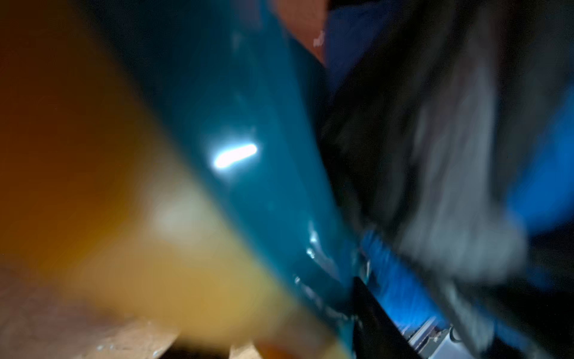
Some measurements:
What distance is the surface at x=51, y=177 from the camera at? 7.1 centimeters
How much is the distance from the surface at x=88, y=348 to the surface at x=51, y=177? 6.8 centimeters
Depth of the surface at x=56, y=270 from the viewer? 7.5 centimeters
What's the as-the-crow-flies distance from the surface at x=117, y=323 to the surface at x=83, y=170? 6.4 centimeters
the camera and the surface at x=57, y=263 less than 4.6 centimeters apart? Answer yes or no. no
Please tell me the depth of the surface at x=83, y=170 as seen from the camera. 7.5 centimeters
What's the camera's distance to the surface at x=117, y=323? 8.8 centimeters
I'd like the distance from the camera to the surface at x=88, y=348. 8.4 centimeters
